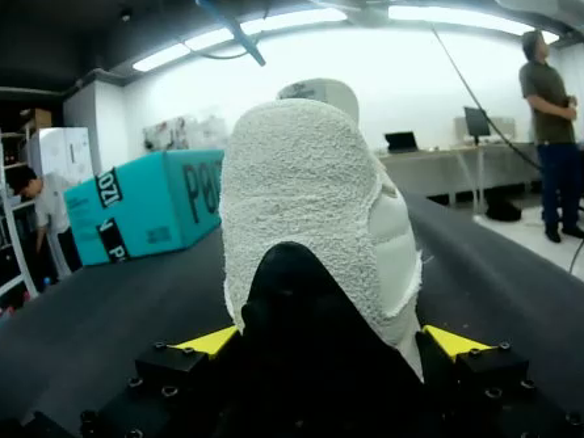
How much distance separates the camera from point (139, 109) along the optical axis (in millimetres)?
3261

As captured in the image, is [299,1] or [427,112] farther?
[427,112]

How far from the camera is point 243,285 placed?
86mm

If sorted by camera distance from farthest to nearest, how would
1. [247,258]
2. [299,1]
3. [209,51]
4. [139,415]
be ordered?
[209,51] > [299,1] > [247,258] > [139,415]

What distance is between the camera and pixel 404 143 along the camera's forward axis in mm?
2765

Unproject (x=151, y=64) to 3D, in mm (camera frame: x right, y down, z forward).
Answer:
(-1885, -1966, 2848)

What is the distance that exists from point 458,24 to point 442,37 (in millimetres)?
380

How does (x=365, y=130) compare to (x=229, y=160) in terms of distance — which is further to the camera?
(x=365, y=130)

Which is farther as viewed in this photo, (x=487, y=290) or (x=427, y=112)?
(x=427, y=112)

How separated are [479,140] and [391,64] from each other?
56.27 inches

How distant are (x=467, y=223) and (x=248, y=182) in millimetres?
296

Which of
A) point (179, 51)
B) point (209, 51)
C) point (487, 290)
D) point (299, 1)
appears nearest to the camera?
point (487, 290)

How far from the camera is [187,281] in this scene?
11.25 inches

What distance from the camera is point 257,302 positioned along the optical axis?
0.080 meters

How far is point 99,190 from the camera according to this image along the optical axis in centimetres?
40.4

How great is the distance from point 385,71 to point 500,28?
6.397 feet

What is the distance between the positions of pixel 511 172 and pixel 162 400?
4.336 metres

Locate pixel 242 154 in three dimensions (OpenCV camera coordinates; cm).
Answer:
(-1.6, -2.0, 8.5)

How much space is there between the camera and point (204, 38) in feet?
8.556

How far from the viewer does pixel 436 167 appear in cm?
312.5

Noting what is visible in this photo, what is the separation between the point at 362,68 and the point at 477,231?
10.754 feet

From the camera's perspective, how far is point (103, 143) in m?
2.871

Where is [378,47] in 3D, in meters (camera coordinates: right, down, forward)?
(0.981, -2.136, 2.831)
